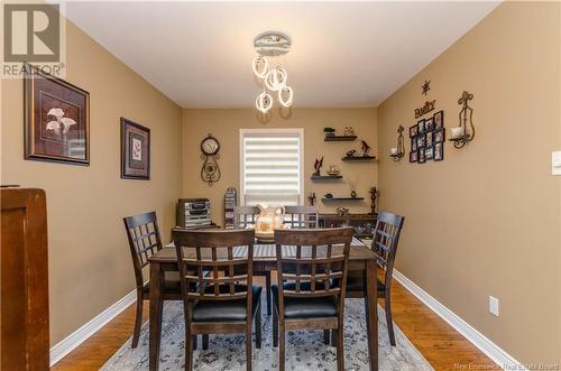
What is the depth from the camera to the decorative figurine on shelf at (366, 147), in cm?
467.6
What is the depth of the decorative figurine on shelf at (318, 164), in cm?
469.1
